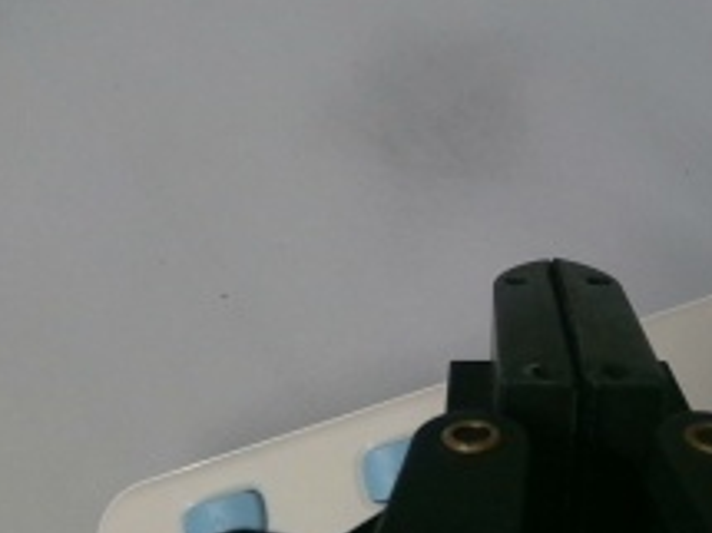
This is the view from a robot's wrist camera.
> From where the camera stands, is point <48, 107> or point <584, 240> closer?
Point <584, 240>
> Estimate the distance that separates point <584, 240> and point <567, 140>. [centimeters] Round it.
About 3cm
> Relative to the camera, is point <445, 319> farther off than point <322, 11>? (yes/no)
No
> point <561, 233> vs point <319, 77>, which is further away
Point <319, 77>
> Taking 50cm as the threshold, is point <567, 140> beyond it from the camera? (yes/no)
No
